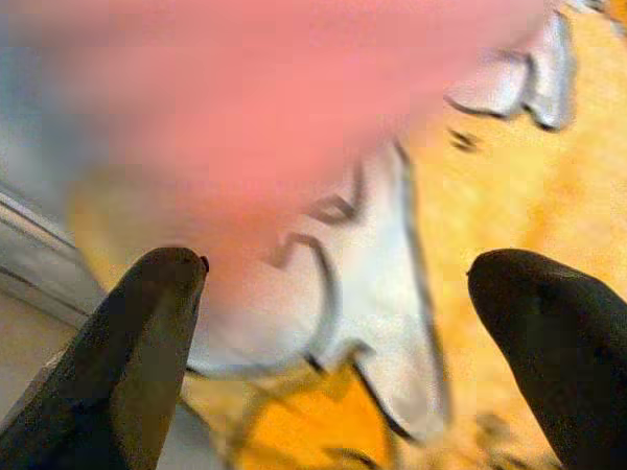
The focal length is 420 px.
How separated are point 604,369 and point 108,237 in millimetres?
189

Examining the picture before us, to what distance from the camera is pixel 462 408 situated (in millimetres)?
283

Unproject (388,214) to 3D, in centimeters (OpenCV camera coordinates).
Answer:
(4.3, -1.2, 24.3)

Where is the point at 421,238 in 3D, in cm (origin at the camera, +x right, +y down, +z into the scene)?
(6.5, 0.2, 25.7)

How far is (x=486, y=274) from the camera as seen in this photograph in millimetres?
98

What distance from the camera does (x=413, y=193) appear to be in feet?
0.83

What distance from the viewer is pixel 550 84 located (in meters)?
0.33

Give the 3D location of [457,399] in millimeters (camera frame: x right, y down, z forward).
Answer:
(94, 108, 279)

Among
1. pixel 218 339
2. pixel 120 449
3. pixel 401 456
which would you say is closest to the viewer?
pixel 120 449

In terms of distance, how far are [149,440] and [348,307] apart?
0.18 m

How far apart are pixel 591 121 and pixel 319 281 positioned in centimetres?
27.6

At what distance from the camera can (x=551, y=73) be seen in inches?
13.12

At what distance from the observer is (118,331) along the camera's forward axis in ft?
0.22

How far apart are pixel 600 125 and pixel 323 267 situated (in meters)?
0.28

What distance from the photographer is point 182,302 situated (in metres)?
0.09

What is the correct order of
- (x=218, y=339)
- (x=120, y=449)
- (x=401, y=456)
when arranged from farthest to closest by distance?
(x=401, y=456) → (x=218, y=339) → (x=120, y=449)

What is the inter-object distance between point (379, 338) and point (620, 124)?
281 millimetres

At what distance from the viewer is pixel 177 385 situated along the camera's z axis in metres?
0.09

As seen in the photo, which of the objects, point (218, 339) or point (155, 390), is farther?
point (218, 339)

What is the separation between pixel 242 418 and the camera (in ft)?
0.86

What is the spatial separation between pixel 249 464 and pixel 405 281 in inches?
5.93

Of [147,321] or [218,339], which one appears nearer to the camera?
[147,321]

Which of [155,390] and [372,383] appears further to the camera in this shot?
[372,383]
